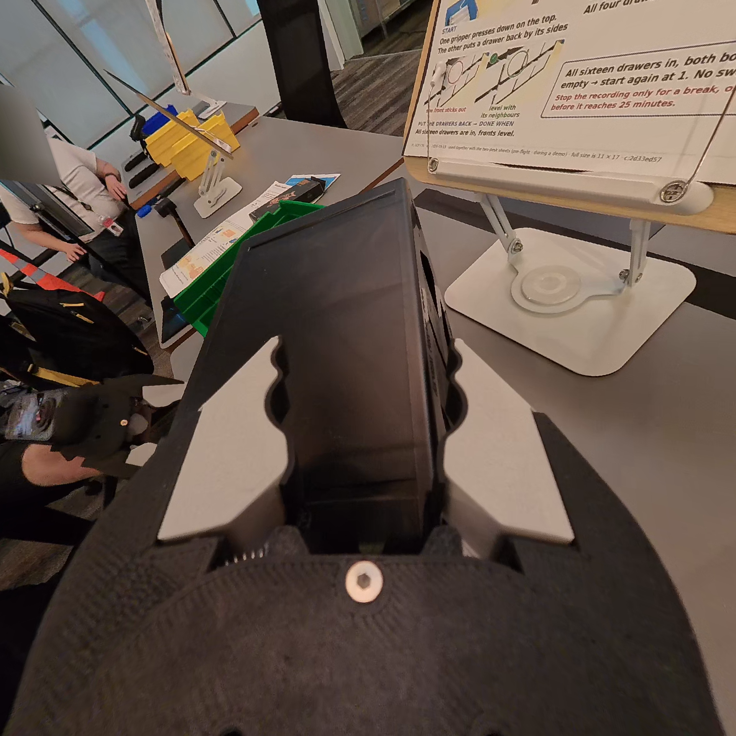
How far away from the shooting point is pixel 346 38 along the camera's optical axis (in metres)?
3.987

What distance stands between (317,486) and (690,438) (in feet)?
1.039

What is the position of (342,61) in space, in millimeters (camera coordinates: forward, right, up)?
(4091, -333, 4061)

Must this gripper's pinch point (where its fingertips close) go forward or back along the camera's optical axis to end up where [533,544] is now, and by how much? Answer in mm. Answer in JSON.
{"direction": "back", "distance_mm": 94}

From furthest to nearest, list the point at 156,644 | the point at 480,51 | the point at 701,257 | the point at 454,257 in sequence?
the point at 454,257
the point at 701,257
the point at 480,51
the point at 156,644

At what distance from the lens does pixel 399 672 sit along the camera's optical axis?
4.1cm

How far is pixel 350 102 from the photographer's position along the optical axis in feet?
10.733

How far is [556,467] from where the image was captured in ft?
0.241

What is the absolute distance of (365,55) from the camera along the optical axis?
3.961m

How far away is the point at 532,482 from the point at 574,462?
1.4 cm

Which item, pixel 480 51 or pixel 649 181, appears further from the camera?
pixel 480 51

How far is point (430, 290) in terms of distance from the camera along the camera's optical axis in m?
0.231

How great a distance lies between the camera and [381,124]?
2618 millimetres

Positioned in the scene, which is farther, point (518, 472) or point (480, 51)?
point (480, 51)

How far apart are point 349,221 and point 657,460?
32.3cm

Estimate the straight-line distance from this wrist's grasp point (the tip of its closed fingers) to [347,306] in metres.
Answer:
0.044

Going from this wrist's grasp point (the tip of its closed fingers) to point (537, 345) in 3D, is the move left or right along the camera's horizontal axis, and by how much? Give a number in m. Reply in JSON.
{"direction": "right", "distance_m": 0.191}

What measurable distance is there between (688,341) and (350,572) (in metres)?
0.398

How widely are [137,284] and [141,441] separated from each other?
196.4 centimetres

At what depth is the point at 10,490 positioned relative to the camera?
328 mm

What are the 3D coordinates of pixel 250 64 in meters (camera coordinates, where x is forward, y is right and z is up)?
(3.837, -1.460, 3.775)

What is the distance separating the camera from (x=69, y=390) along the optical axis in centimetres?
24.1

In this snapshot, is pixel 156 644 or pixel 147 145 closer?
pixel 156 644

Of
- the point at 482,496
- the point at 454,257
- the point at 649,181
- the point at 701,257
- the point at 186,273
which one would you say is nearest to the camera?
the point at 482,496

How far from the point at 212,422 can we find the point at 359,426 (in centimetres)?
6.7

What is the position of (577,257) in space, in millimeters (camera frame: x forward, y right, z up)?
(387, 263, 139)

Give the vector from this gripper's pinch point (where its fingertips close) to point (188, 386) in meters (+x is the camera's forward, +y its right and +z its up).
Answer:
(0.051, -0.119, -0.027)
